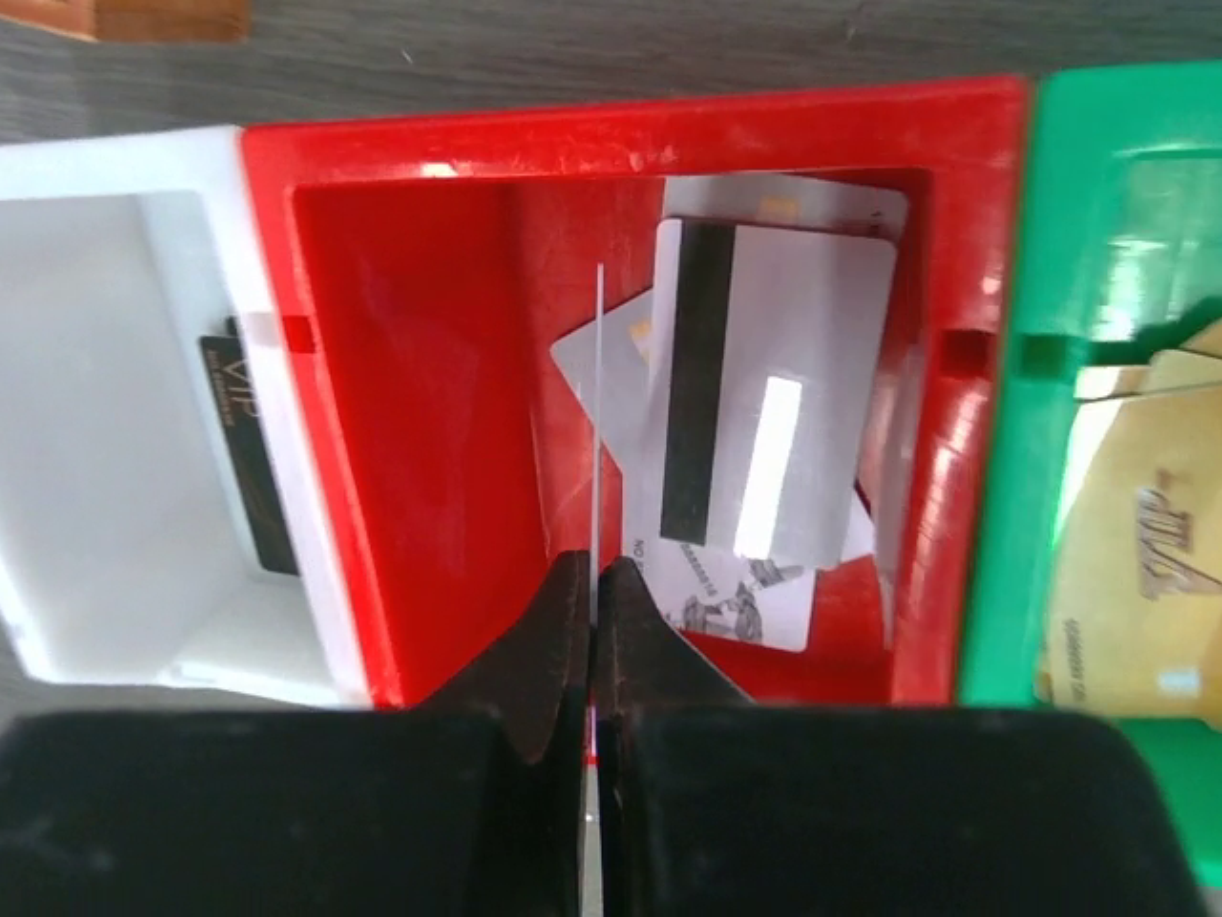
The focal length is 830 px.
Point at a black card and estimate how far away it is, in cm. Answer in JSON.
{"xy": [245, 469], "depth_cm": 26.6}
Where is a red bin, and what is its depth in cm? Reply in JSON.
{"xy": [421, 383], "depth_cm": 17.5}
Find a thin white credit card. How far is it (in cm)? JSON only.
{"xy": [596, 402], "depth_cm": 21.8}
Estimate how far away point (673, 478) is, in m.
0.219
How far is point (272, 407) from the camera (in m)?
0.159
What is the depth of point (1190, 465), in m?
0.172
